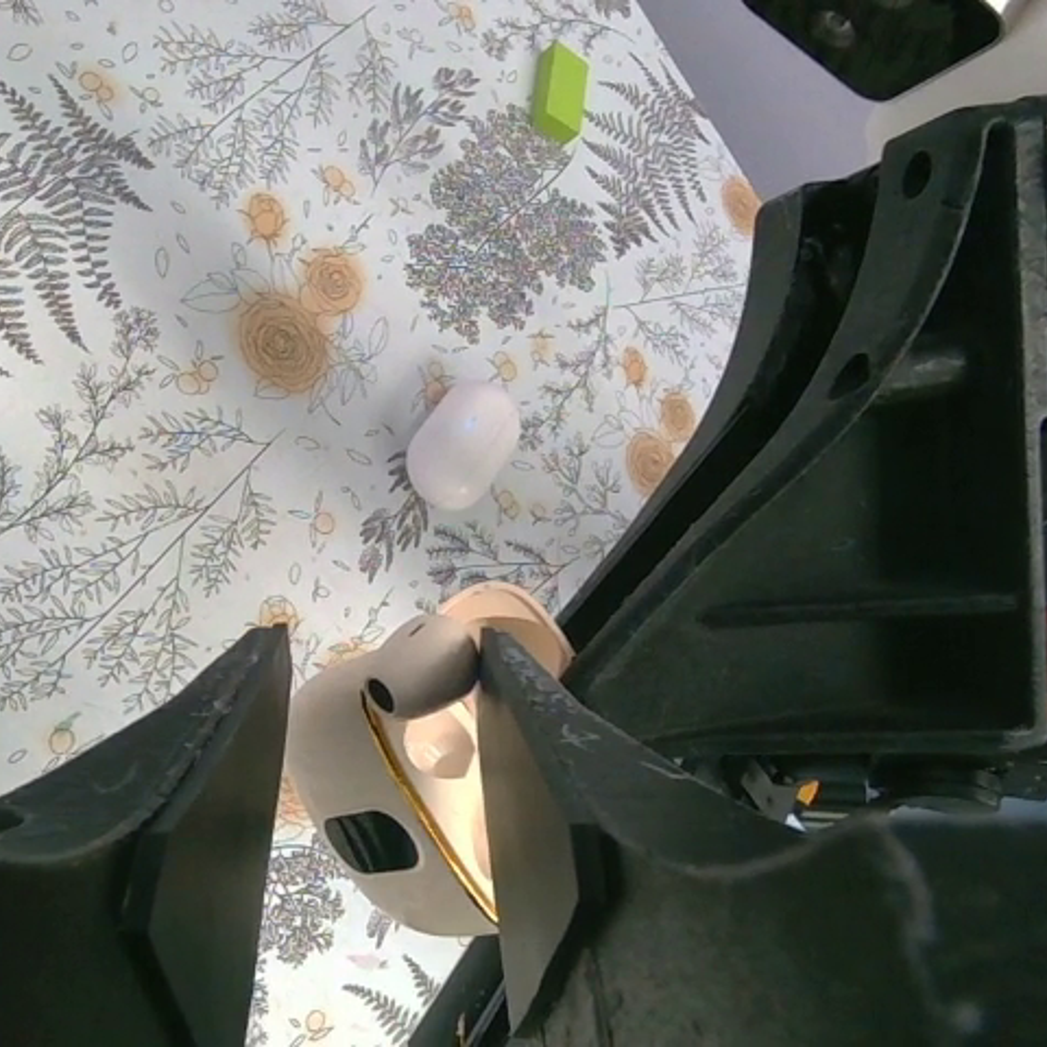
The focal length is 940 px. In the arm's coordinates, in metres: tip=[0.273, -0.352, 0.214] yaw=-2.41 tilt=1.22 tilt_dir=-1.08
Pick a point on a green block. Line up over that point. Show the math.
Green block: at (559, 94)
Spot straight below the gripper: (376, 651)
Gap right in the picture ≈ 0.225 m
Gap up in the picture ≈ 0.342 m
Picture right, in the arm's axes = (cos(yaw), sin(yaw)) = (cos(-2.41), sin(-2.41)) = (-0.744, -0.668)
Picture up, in the arm's axes = (-sin(yaw), cos(yaw)) = (0.668, -0.744)
Move = gap right × picture right + gap up × picture up = 0.225 × (-0.744, -0.668) + 0.342 × (0.668, -0.744) = (0.061, -0.405) m
Goal = tip + move = (0.273, -0.352) + (0.061, -0.405) = (0.334, -0.757) m
Distance to move = √(0.061² + (-0.405)²) = 0.410 m
Lined up before the move (within 0.02 m)? 0.410 ≥ 0.02, so no
